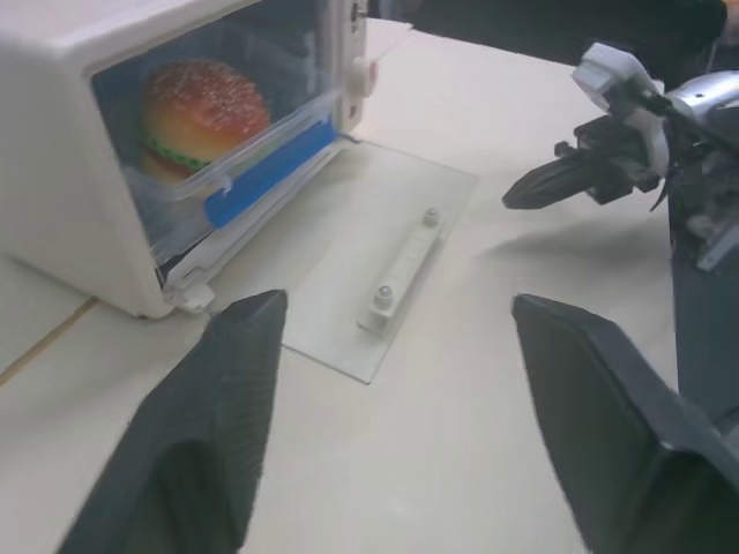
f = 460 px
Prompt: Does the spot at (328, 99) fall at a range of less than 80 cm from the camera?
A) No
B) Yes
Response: B) Yes

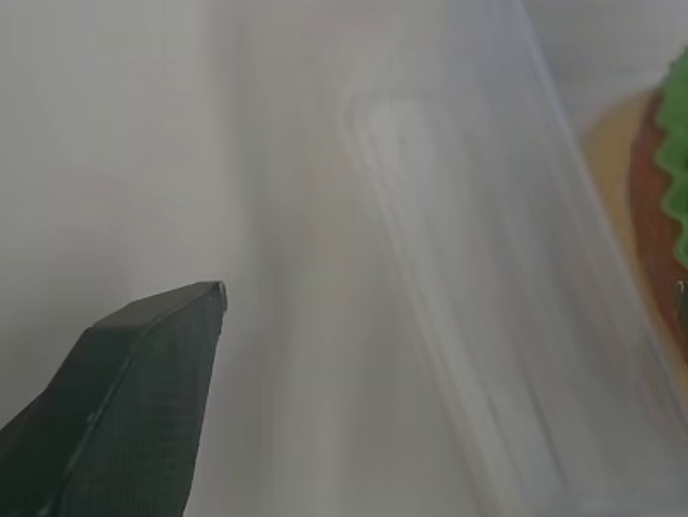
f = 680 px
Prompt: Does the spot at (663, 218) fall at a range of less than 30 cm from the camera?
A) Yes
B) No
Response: A) Yes

